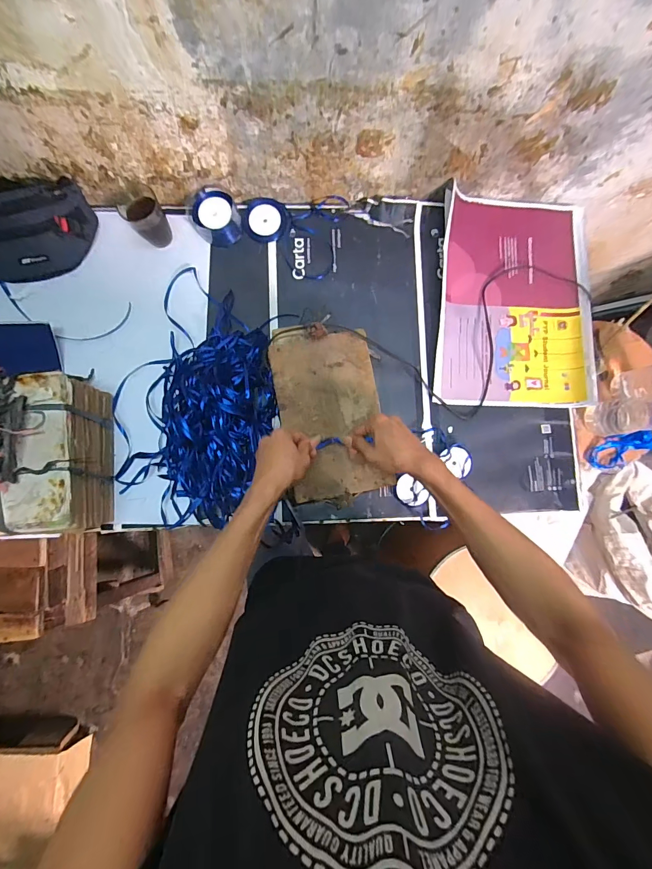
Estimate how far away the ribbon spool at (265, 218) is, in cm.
69.9
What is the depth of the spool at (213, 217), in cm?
66.7
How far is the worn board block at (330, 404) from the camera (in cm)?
57.2
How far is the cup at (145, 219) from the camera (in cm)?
64.1
